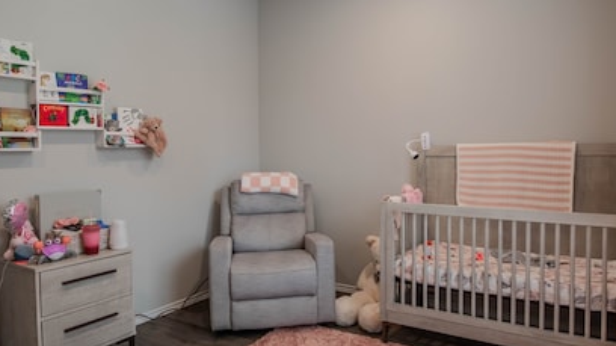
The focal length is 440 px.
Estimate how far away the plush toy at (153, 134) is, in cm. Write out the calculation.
Endpoints: (155, 117), (155, 156)
True span ≈ 25.8 cm
Apparent span = 156 - 117 = 39 px
Depth = focal length * true span / apparent span = 440 * 25.8 / 39 = 291.1 cm
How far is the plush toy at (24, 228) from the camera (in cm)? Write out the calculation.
Endpoints: (23, 200), (23, 260)
True span ≈ 29.1 cm
Apparent span = 260 - 200 = 60 px
Depth = focal length * true span / apparent span = 440 * 29.1 / 60 = 213.4 cm
